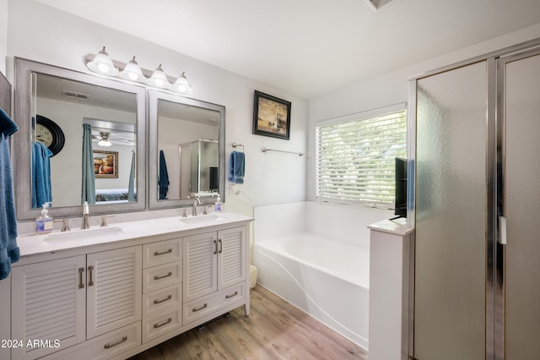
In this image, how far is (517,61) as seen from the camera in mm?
1173

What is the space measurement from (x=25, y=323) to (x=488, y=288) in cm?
257

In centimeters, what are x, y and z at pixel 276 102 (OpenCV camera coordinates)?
(9, -108, 304)

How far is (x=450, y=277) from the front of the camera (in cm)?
139

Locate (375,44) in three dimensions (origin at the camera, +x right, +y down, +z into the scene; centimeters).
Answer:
(99, -126, 203)

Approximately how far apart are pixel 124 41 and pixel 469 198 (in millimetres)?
2862

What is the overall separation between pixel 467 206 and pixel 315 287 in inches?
53.8

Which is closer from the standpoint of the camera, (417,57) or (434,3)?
(434,3)

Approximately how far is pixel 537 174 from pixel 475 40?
155 centimetres

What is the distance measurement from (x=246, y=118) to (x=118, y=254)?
1965mm

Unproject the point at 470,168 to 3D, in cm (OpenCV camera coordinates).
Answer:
(122, -7, 132)

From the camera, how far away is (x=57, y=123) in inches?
63.7

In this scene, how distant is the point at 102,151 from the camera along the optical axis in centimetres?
179

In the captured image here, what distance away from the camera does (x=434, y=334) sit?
1449 millimetres

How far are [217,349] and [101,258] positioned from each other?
3.53 ft

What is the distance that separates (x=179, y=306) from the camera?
166 centimetres

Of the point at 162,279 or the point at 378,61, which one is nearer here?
the point at 162,279

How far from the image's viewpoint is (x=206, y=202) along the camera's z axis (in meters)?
2.40

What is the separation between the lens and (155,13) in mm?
1662

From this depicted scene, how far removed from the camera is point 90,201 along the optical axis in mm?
1730

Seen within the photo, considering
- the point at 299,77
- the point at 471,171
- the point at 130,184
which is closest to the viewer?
the point at 471,171

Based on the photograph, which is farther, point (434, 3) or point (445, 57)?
point (445, 57)

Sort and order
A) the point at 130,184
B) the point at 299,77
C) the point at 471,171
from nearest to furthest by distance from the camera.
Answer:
the point at 471,171 → the point at 130,184 → the point at 299,77
